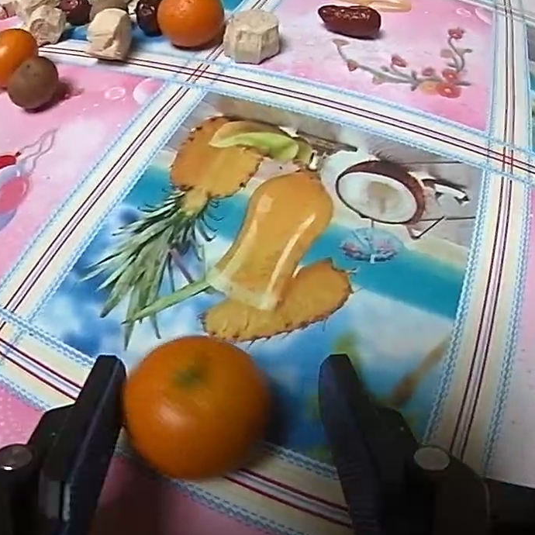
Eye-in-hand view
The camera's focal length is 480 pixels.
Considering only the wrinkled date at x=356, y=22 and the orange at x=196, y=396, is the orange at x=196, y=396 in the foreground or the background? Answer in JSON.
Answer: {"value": "the foreground"}
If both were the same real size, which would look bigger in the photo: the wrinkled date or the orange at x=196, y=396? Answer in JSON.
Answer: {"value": "the orange"}
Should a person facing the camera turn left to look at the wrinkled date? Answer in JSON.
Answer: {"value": "yes"}
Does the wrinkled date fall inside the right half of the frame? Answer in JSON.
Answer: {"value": "yes"}
